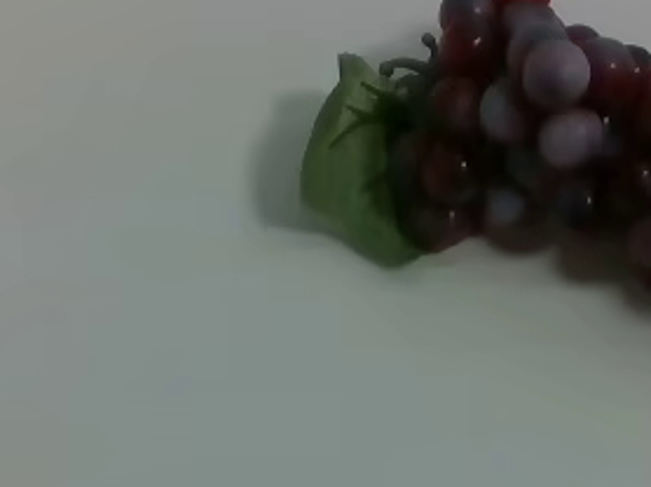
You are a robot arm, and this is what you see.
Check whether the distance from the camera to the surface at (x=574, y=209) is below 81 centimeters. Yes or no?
Yes

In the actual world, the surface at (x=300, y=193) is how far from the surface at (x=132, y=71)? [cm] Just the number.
7.8

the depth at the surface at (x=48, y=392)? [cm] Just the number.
41.6

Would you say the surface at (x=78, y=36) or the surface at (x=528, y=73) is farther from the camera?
surface at (x=78, y=36)

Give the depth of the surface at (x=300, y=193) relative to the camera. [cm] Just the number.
45.6

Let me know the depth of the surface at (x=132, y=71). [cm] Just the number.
48.8

